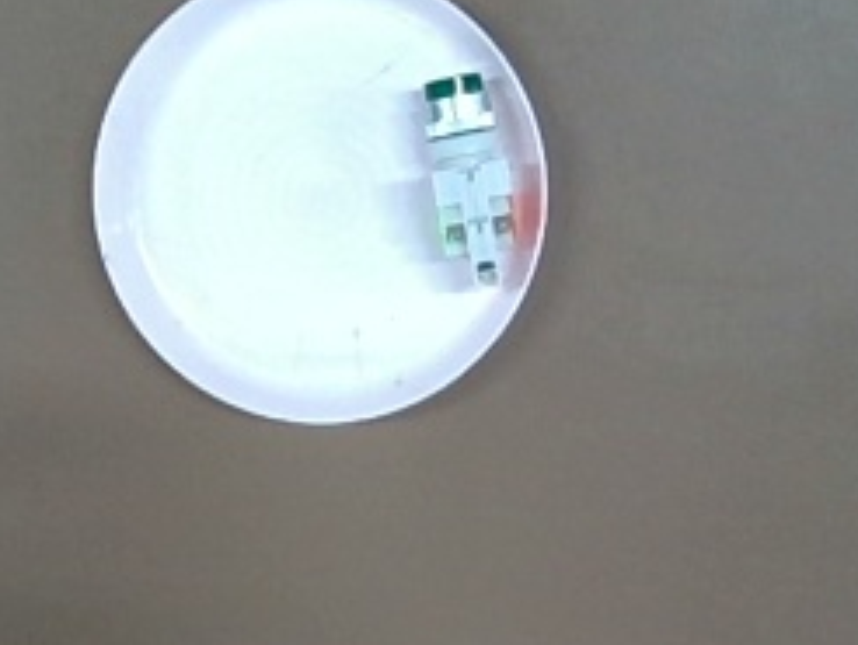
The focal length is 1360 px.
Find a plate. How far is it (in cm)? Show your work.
Pixel: (280, 270)
Edge pixels: (95, 193), (545, 193)
Size in pixels = 545 - 95 = 450 px
True size ~ 18.6 cm
Distance = focal length * true size / size in pixels = 1360 * 18.6 / 450 = 56.2 cm
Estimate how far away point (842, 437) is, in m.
0.576
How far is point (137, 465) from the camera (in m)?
0.600
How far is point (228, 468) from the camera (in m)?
0.597
